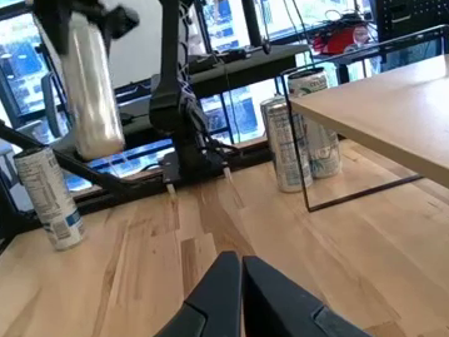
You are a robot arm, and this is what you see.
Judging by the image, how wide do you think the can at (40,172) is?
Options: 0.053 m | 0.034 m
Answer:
0.053 m
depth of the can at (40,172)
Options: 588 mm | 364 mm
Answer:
588 mm
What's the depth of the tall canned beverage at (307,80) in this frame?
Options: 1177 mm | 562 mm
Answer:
562 mm
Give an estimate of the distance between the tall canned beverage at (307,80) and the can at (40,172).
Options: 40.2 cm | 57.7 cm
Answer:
40.2 cm
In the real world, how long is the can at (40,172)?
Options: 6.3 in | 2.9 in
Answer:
6.3 in
